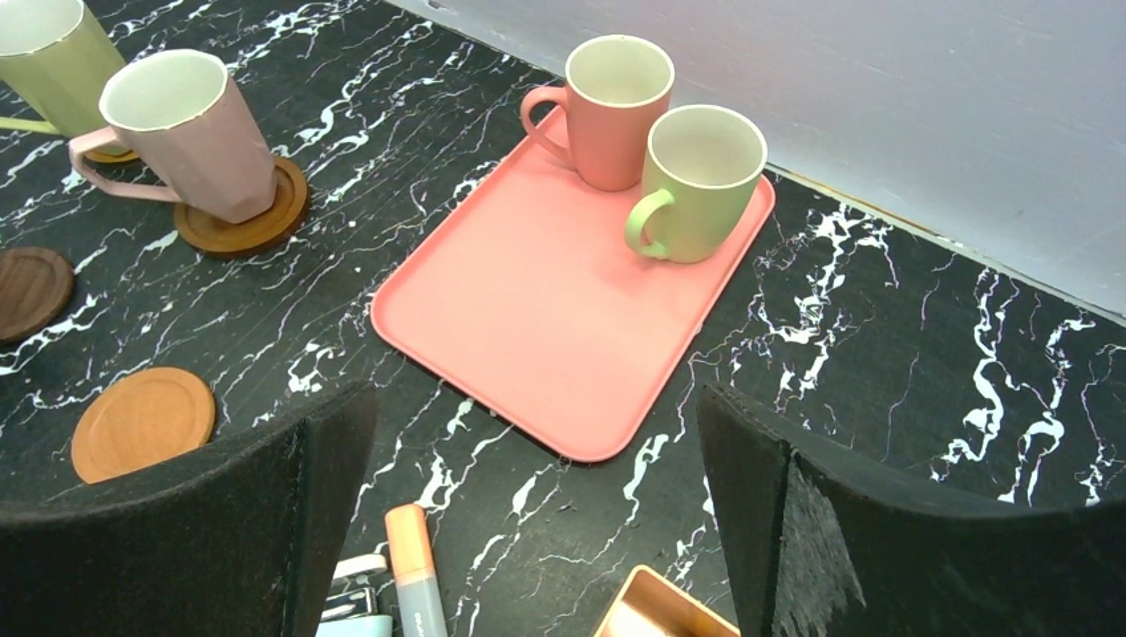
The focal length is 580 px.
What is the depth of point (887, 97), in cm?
44.8
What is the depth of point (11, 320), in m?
0.429
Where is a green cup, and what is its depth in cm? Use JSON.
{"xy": [60, 59], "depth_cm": 43.0}
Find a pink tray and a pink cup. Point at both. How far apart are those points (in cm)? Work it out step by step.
Pink tray: pixel (549, 319), depth ≈ 44.1 cm
Pink cup: pixel (170, 78), depth ≈ 41.1 cm
Offset in the image plane ≈ 32.3 cm
Depth offset = 44.1 - 41.1 = 3.0 cm
Total distance = √(offset in the image plane² + depth offset²) = √(32.3² + 3.0²) = 32.4 cm
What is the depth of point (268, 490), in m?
0.094
